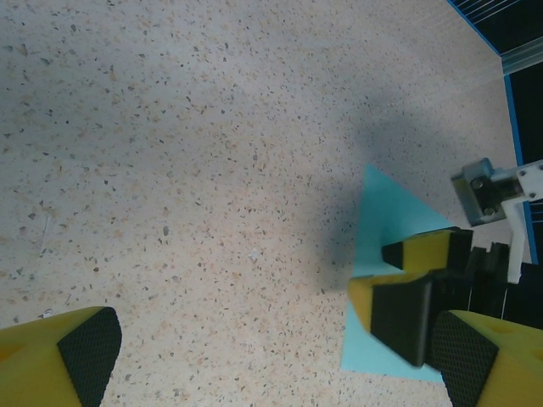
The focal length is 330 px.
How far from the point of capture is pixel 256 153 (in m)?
0.242

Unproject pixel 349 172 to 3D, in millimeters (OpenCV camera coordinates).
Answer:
(72, -28, 308)

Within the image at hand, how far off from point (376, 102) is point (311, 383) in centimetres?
28.1

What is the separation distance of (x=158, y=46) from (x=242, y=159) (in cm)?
8.9

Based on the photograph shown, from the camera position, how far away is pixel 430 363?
206 mm

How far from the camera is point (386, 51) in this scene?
38.8 cm

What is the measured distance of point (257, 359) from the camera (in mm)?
216

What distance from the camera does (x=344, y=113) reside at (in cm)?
31.8

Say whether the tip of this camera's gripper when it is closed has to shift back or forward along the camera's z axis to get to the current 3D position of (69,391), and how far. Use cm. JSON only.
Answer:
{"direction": "back", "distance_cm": 2.0}

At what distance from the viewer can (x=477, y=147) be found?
53.1cm

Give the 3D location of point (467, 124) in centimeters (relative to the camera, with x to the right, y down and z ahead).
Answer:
(30.9, -12.5, 51.7)

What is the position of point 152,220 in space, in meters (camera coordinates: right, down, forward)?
(-0.068, 0.010, 0.187)

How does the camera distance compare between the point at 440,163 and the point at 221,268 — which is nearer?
the point at 221,268

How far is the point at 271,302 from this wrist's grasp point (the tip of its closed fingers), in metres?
0.142

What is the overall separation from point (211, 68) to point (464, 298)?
0.220 metres

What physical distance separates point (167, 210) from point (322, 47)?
0.221m

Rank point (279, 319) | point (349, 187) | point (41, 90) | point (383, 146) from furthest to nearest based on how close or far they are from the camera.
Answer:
1. point (383, 146)
2. point (349, 187)
3. point (279, 319)
4. point (41, 90)

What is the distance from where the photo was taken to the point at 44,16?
0.551 feet

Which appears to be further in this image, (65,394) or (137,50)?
(137,50)

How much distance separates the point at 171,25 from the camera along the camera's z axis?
21.4 cm

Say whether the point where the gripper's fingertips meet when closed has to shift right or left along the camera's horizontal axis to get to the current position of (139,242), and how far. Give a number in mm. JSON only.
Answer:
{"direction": "left", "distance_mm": 74}

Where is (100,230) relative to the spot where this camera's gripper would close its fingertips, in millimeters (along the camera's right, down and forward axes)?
(-90, -20, 77)

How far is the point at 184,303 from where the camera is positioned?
19.2 cm

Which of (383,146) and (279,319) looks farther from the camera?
(383,146)

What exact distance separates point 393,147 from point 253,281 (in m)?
0.233

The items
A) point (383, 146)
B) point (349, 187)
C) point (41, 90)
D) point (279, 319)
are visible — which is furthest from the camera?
point (383, 146)

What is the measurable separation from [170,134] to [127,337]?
0.383 feet
